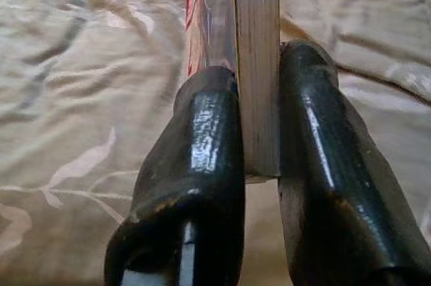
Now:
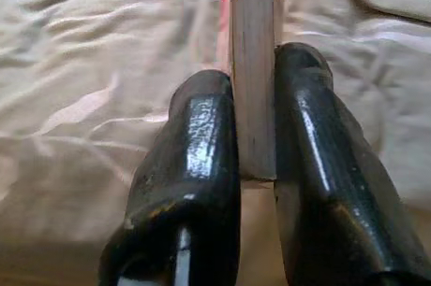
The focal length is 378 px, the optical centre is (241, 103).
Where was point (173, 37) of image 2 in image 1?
[162, 92]
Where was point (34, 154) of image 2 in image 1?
[44, 205]
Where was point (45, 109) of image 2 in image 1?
[52, 164]
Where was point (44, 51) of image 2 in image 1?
[46, 105]
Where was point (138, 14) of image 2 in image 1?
[129, 70]
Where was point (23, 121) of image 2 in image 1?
[33, 175]
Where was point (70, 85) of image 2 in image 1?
[73, 140]
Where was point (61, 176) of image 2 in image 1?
[69, 224]
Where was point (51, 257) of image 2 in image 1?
out of view
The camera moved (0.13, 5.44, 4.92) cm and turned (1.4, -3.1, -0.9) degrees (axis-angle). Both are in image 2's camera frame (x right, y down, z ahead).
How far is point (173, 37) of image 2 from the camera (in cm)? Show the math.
In image 1: (162, 92)
Lens distortion: small
Corrected for the turn = (162, 92) rotated by (-1.4, 3.1, 0.9) degrees = (183, 100)
Disparity in y = 100 - 37 = 63 px
Pixels from centre = 100 - 103 = -3 px
Depth = (focal length × move down - pixels from centre × move ahead) / disparity = (378 × 5.44 - (-3) × 4.92) / 63 = (2056.32 - (-14.76)) / 63 = 2071.08 / 63 = 32.9 cm
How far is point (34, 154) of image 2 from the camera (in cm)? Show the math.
In image 1: (44, 205)
Lens distortion: small
Corrected for the turn = (44, 205) rotated by (-1.4, 3.1, 0.9) degrees = (67, 209)
Disparity in y = 209 - 154 = 55 px
Pixels from centre = 209 - 103 = 106 px
Depth = (focal length × move down - pixels from centre × move ahead) / disparity = (378 × 5.44 - 106 × 4.92) / 55 = (2056.32 - 521.52) / 55 = 1534.8 / 55 = 27.9 cm
